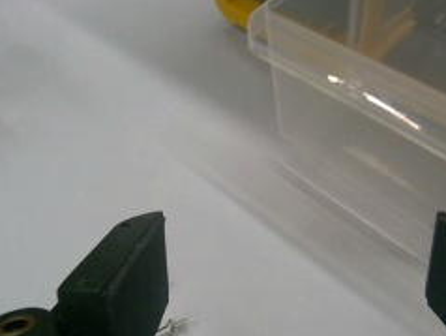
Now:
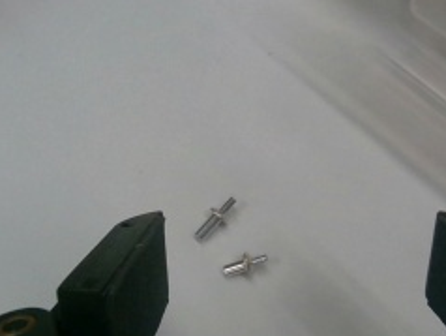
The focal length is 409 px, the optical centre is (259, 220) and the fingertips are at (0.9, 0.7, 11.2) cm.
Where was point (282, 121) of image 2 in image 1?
[199, 217]
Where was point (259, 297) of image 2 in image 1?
out of view
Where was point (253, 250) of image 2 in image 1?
[177, 316]
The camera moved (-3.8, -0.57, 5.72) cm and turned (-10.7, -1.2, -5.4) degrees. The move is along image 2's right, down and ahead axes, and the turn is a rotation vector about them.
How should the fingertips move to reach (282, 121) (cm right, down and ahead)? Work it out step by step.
In image 1: (199, 217)
Lens distortion: small
Corrected for the turn = (199, 217) rotated by (10.7, 1.2, 5.4) degrees = (211, 134)
Parallax in x = 211 - 282 = -71 px
Pixels from centre = 211 - 259 = -48 px
Depth = (focal length * move right - pixels from centre * move ahead) / parallax = (409 * (-3.8) - (-48) * 5.72) / (-71) = (-1554.2 - (-274.56)) / (-71) = -1279.64 / (-71) = 18.0 cm
Right of the camera = (x - centre x) * depth / focal length = (282 - 259) * 18.0 / 409 = 1.0 cm
Down from the camera = (y - centre y) * depth / focal length = (121 - 220) * 18.0 / 409 = -4.4 cm
From the fingertips = (right, down, depth) - fingertips = (1.0, -4.4, 18.0) - (0.9, 0.7, 11.2) = (0.1, -5.1, 6.8) cm
Between the fingers? no
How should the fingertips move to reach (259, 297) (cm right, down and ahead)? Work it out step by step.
In image 1: out of view, so can't triangulate
Depth by eye ~ 15.5 cm
Right of the camera = (x - centre x) * depth / focal length = (259 - 259) * 15.5 / 409 = 0.0 cm
Down from the camera = (y - centre y) * depth / focal length = (297 - 220) * 15.5 / 409 = 2.9 cm
From the fingertips = (right, down, depth) - fingertips = (0.0, 2.9, 15.5) - (0.9, 0.7, 11.2) = (-0.9, 2.2, 4.3) cm
Between the fingers? no
